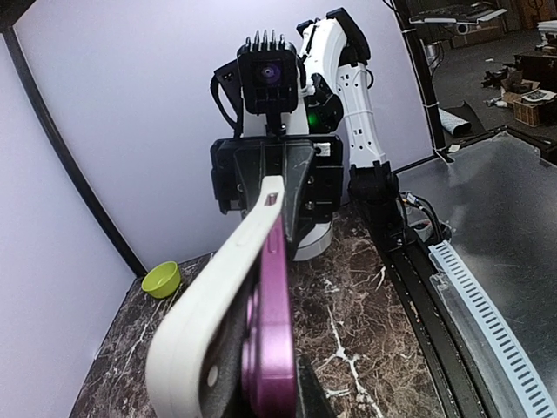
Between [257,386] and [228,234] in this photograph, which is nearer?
[257,386]

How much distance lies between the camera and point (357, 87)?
1.601 ft

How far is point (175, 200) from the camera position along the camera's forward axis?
84.7 cm

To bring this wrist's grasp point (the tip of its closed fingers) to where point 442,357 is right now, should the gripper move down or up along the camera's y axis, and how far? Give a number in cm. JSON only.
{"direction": "down", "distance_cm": 14.1}

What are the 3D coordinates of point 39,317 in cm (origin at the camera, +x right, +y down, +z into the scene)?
(-54.7, 25.4, 52.5)

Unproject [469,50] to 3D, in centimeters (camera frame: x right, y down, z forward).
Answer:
(460.6, -370.5, 519.9)

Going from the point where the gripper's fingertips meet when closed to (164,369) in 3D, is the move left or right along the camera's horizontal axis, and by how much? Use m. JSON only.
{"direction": "left", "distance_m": 0.023}

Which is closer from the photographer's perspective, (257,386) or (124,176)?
(257,386)

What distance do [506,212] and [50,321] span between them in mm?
1033

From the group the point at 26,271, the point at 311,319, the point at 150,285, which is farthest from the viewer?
the point at 150,285

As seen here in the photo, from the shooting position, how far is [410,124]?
2.363 ft

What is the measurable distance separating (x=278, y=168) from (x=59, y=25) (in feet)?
2.89

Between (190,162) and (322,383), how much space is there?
0.64 metres

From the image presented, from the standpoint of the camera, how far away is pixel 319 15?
0.60 m

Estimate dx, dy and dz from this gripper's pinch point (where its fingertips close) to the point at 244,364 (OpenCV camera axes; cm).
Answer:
(-0.9, -1.8, -2.9)

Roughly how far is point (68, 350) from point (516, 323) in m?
0.90

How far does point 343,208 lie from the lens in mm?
737

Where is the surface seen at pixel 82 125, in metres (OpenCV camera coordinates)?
(-0.563, -0.249, 0.743)

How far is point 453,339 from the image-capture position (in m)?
0.33

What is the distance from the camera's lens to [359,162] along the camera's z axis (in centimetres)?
53.1

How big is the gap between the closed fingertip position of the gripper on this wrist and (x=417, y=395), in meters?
0.32

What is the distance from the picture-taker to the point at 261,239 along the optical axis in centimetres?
9.5

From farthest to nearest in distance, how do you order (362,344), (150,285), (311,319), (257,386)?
(150,285), (311,319), (362,344), (257,386)

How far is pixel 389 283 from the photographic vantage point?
0.47 m

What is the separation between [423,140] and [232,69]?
2.201 feet

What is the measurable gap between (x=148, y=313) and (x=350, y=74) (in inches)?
27.86

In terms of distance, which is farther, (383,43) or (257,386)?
(383,43)
